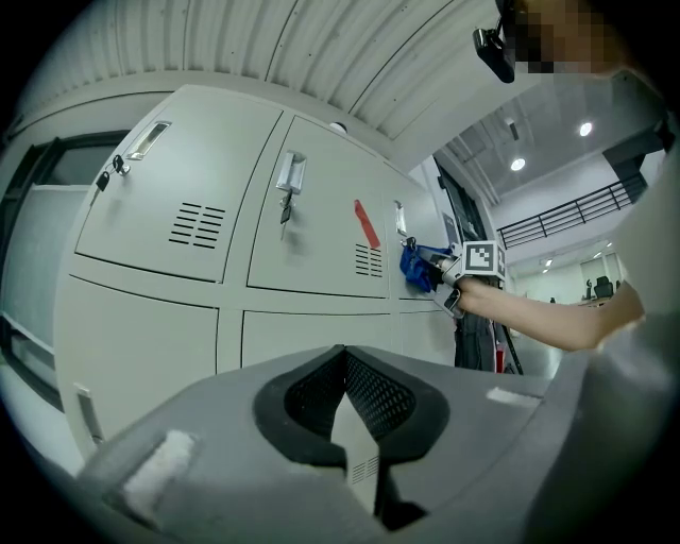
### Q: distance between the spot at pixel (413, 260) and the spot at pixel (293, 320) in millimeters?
297 mm

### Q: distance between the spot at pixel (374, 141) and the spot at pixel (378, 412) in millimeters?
1671 mm

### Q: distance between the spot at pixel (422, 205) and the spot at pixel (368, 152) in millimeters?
257 mm

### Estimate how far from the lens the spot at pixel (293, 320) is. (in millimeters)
211 mm

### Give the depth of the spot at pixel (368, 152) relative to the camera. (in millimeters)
408 mm

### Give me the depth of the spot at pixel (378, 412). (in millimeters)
68 mm

